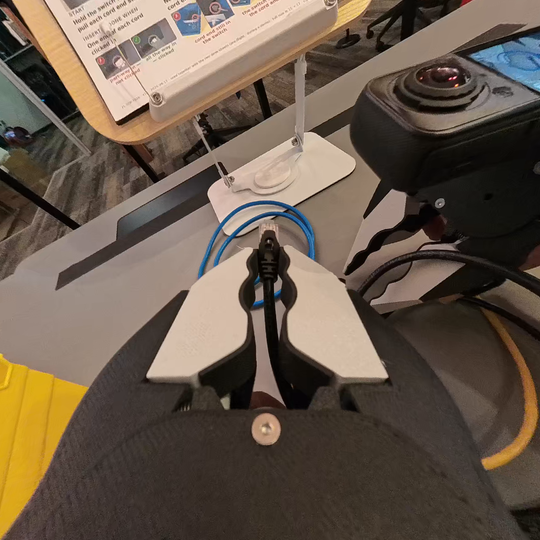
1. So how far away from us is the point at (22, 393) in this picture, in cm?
Roughly 20.5 centimetres.
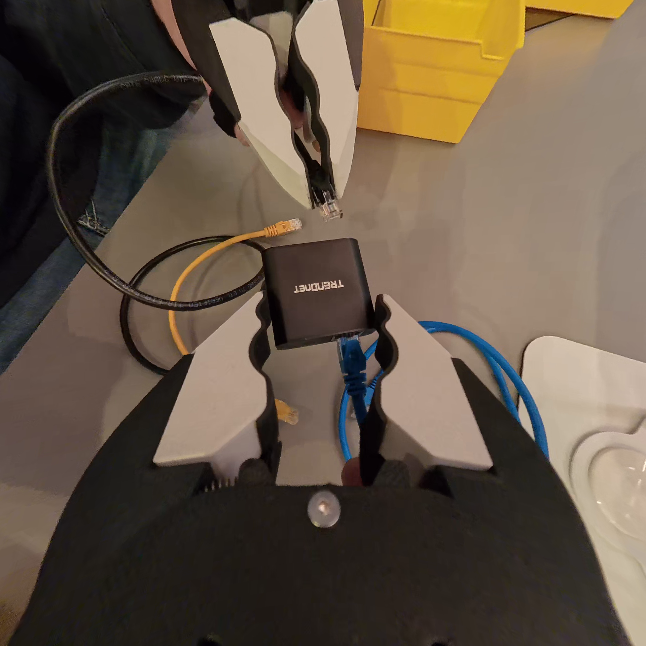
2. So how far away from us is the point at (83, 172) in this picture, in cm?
Roughly 32.6 centimetres.
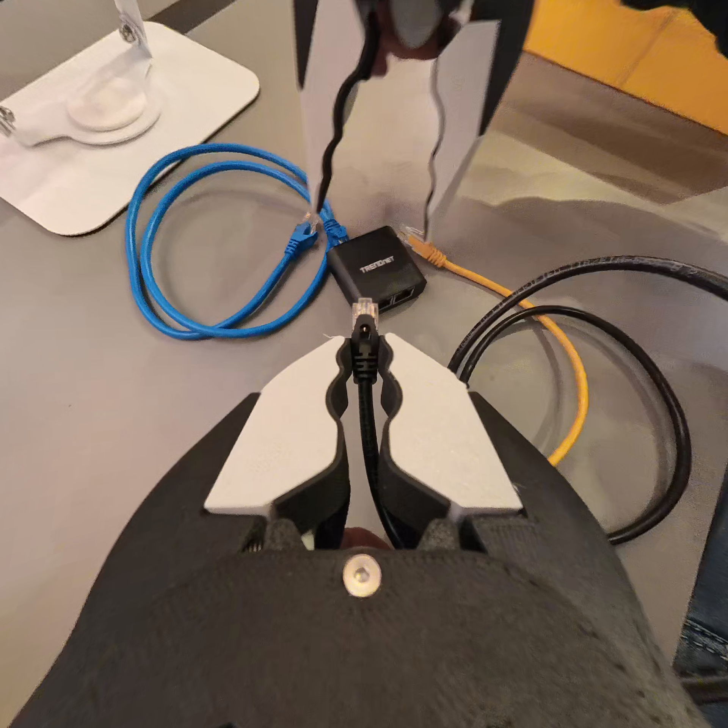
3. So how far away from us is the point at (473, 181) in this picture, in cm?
Roughly 25.9 centimetres.
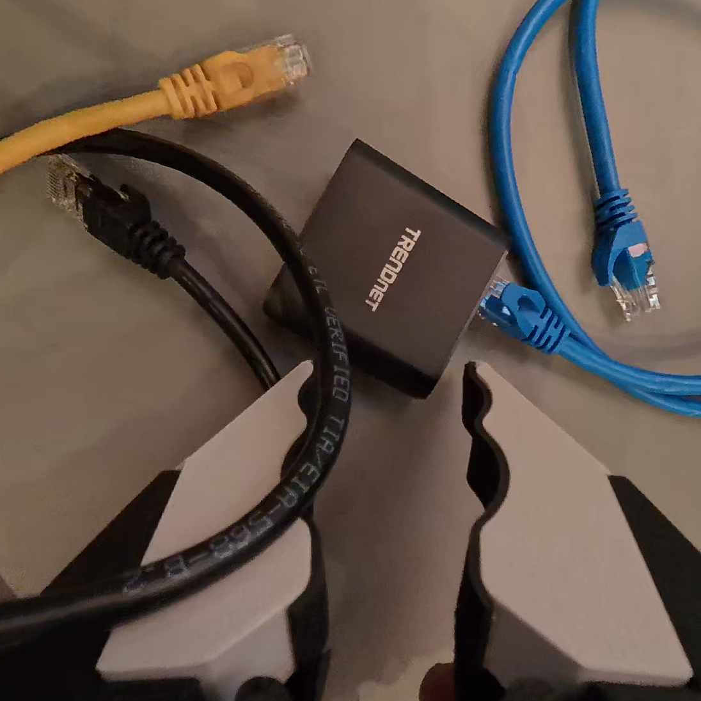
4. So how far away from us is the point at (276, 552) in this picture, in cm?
Roughly 7.5 centimetres.
